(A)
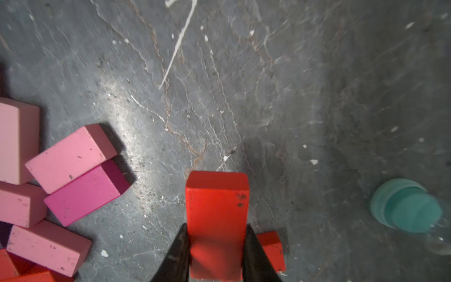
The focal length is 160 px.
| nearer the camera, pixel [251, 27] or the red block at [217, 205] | the red block at [217, 205] |
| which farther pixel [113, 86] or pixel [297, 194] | pixel [297, 194] |
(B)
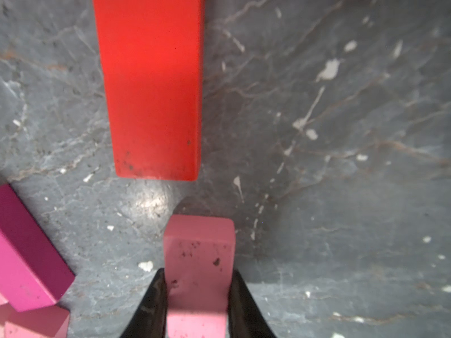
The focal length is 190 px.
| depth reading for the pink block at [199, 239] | 3.0 inches |
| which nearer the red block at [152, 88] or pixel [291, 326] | the red block at [152, 88] |
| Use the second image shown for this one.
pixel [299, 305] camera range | 4.2 inches |
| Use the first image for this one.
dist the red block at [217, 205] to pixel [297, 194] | 4.3 inches |
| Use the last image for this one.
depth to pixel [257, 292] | 4.1 inches |
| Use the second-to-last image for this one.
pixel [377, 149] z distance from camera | 5.5 inches |
